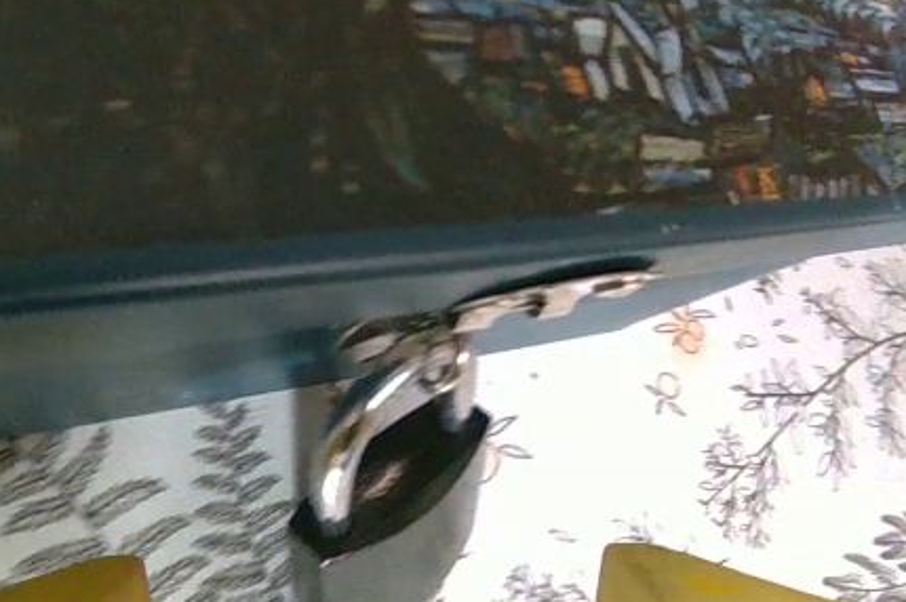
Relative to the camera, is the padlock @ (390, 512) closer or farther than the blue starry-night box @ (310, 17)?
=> Farther
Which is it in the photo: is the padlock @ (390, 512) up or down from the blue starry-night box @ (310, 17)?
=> Down
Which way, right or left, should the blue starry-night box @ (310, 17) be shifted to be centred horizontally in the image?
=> Right
